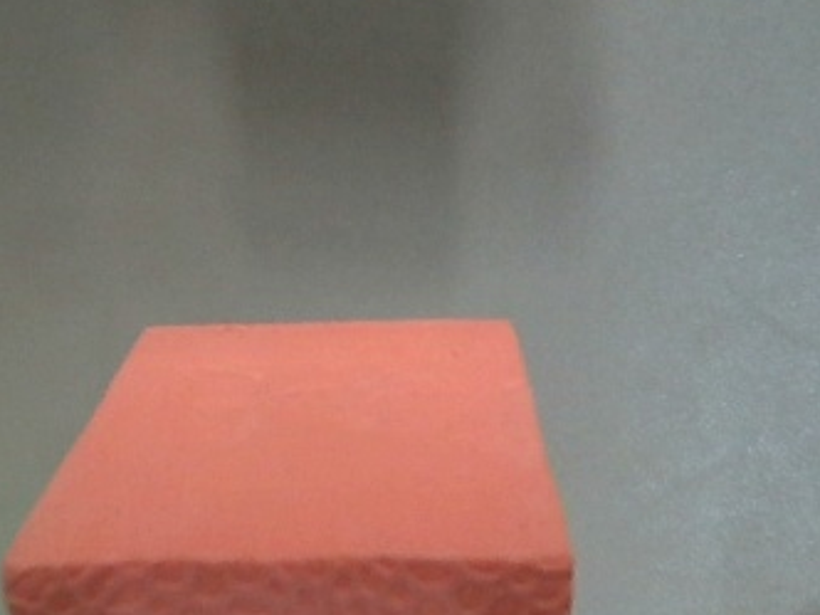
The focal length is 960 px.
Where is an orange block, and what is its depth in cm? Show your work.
Position in the image: (287, 571)
Endpoints: (6, 579), (569, 579)
Apparent size = 569 - 6 = 563 px
Real size ~ 5.7 cm
Depth = focal length * real size / apparent size = 960 * 5.7 / 563 = 9.7 cm
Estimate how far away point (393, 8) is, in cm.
27.0
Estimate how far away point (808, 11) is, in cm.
24.8
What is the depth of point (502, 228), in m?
0.28
